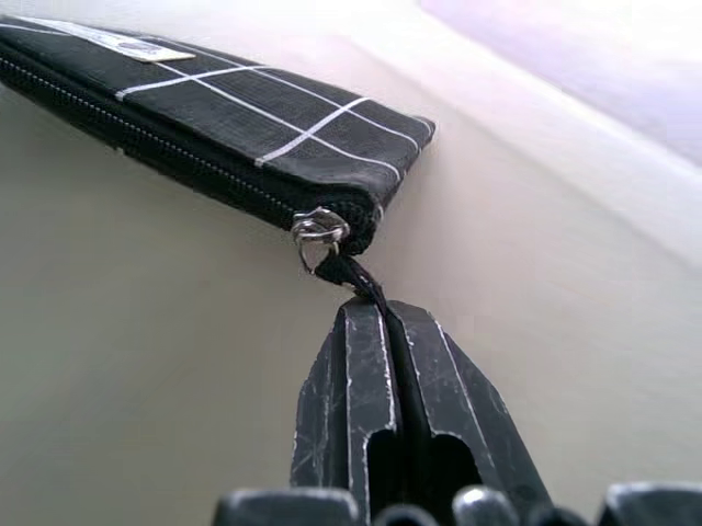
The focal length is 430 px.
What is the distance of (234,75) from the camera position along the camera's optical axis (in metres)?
0.153

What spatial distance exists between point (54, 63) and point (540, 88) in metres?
0.223

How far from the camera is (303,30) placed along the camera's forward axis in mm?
249

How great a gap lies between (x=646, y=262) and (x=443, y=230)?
0.280 ft

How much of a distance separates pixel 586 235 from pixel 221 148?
6.24 inches

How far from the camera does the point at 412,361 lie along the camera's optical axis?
0.066m

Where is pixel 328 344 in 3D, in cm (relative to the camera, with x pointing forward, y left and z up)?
(7.4, 0.3, -1.4)

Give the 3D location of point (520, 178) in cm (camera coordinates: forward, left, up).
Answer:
(20.1, -8.1, 4.0)

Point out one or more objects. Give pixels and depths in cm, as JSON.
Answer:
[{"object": "metal zipper slider", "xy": [319, 230], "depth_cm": 8.8}, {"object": "black pull strap", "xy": [357, 279], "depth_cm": 8.8}]

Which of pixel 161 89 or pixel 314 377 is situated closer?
pixel 314 377

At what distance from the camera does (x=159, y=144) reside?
0.098 metres

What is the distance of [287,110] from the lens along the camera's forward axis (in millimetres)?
139

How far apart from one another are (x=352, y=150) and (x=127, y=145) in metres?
0.059

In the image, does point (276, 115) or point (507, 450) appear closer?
point (507, 450)

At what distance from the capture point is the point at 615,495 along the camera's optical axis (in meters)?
0.046

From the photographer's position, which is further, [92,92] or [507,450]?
[92,92]

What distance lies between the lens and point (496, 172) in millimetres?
201

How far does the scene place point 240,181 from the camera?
93 mm
